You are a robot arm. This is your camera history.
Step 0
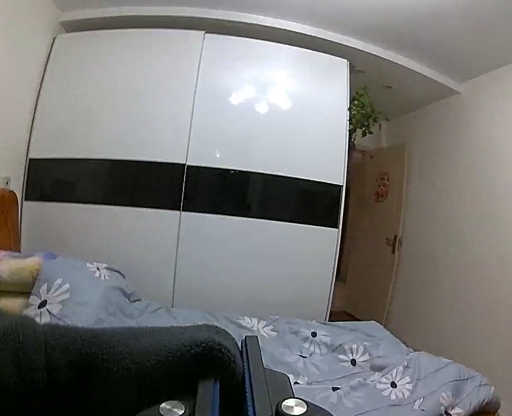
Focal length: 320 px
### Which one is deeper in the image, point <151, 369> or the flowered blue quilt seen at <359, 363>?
flowered blue quilt seen at <359, 363>

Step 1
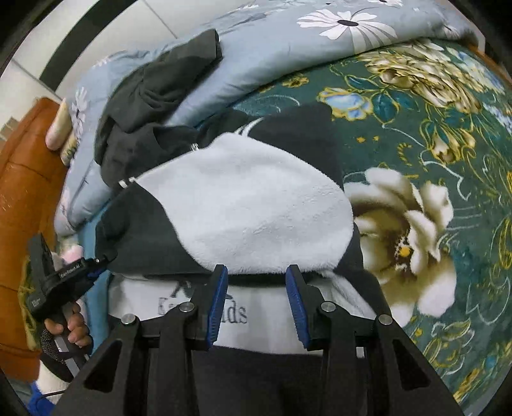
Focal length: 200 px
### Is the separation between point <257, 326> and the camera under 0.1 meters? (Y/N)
N.

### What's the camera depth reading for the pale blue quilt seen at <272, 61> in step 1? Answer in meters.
0.25

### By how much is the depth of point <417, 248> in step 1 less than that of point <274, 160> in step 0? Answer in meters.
1.81

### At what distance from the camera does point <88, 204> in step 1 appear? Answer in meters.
0.39

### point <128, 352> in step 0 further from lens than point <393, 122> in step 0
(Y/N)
N.

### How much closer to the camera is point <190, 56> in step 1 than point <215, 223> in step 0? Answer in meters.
1.62

